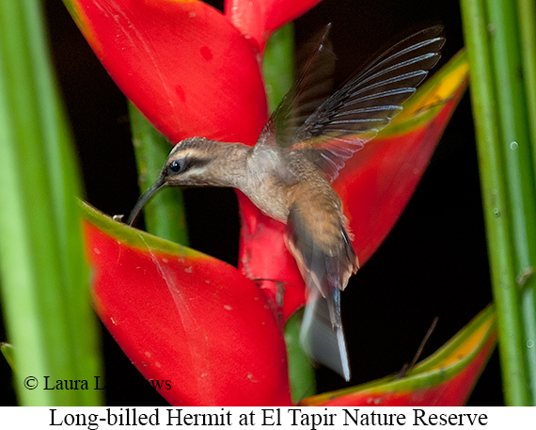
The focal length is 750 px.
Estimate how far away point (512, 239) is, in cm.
32.6
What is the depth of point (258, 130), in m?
0.296
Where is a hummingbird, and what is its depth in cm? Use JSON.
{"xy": [310, 172], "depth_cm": 30.5}
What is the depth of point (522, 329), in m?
0.320
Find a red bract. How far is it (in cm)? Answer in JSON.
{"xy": [185, 318], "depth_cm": 26.9}
